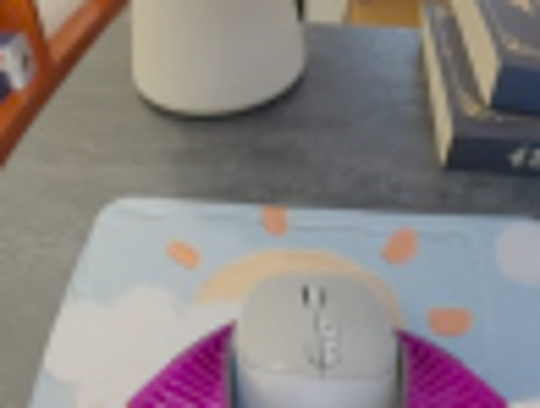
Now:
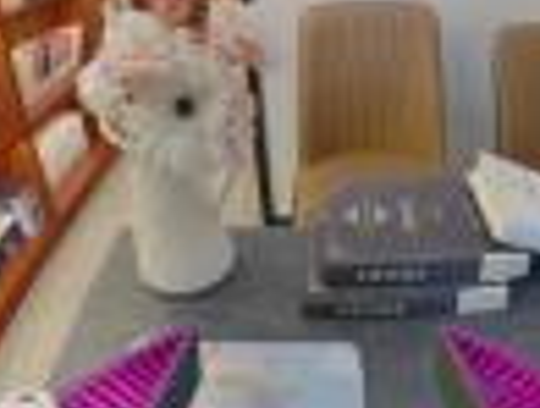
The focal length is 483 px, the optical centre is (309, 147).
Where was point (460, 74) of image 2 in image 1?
out of view
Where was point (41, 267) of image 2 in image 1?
[29, 124]
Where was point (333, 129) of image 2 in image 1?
out of view
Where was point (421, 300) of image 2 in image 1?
out of view
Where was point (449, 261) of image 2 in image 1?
out of view
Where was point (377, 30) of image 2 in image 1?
out of view
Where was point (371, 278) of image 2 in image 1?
out of view
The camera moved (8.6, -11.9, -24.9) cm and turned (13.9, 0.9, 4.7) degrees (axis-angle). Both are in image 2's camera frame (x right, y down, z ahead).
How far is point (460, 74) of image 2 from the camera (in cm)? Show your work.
Same point in image 1: out of view, so can't triangulate
Estimated depth ≈ 149.5 cm
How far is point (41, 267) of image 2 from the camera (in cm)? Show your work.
Same point in image 1: (29, 124)
Lens distortion: too large to triangulate
Estimated depth ≈ 166.1 cm
